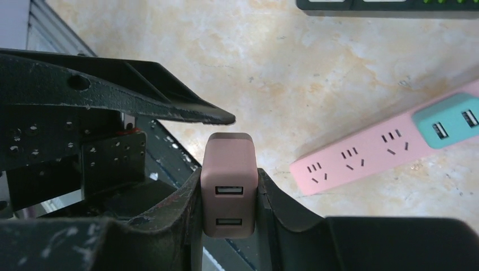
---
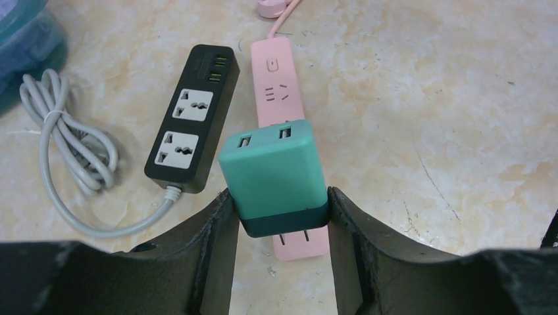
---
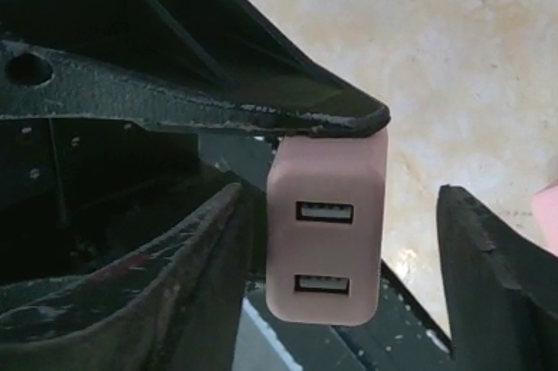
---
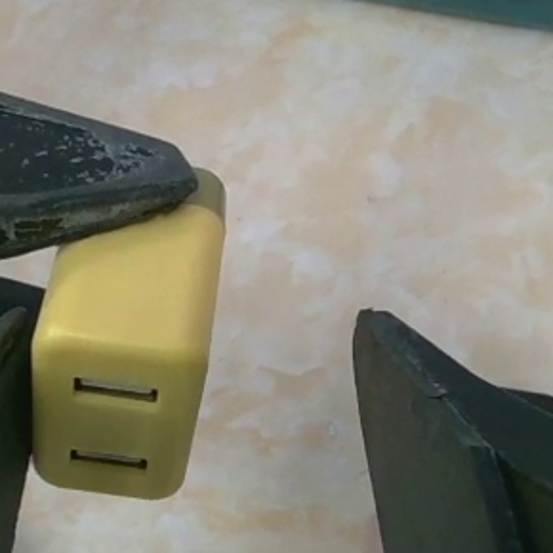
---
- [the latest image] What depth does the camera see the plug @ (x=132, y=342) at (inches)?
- 4.6 inches.
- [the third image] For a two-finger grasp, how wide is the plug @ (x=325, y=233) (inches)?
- 1.0 inches.
